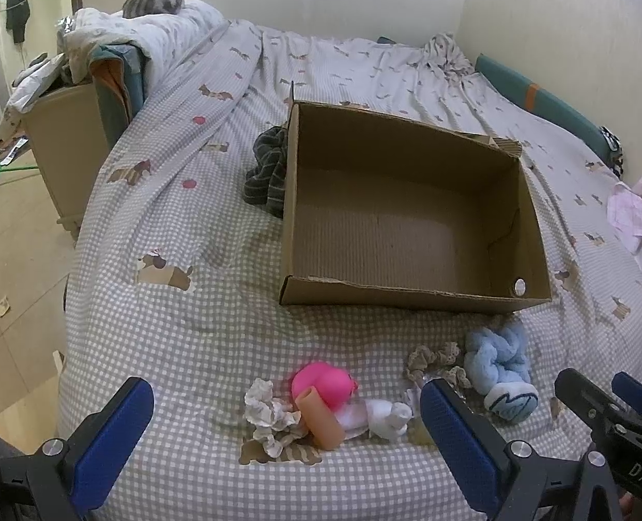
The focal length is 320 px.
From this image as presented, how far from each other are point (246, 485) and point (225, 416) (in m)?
0.062

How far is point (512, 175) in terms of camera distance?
1.129 feet

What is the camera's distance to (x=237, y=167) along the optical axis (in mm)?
454

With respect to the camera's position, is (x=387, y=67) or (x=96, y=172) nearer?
(x=96, y=172)

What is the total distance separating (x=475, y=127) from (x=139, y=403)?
0.978m

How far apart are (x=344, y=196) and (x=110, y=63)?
0.450 metres

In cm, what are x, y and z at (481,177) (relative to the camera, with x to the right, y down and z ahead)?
(21.6, -11.3, 37.9)

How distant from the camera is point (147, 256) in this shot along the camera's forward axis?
314 mm

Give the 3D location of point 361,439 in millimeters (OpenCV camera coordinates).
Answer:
(36, 142, 226)

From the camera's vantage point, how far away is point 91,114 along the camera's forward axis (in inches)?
21.62

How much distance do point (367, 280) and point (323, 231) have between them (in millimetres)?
73

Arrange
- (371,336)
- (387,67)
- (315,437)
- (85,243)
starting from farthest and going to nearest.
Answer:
1. (387,67)
2. (85,243)
3. (371,336)
4. (315,437)

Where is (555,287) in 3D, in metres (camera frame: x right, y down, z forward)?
(0.343, 0.030, 0.370)

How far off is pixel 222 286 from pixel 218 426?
13.2 centimetres

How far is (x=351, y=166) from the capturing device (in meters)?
0.381

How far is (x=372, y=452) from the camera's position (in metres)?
0.213

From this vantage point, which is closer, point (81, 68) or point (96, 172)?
point (81, 68)

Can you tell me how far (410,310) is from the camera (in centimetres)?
30.5

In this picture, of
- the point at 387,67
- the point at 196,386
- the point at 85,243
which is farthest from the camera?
the point at 387,67

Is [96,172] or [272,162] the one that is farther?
[96,172]

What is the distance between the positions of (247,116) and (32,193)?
1.344 meters

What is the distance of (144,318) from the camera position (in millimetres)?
262

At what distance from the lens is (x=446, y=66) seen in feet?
4.424
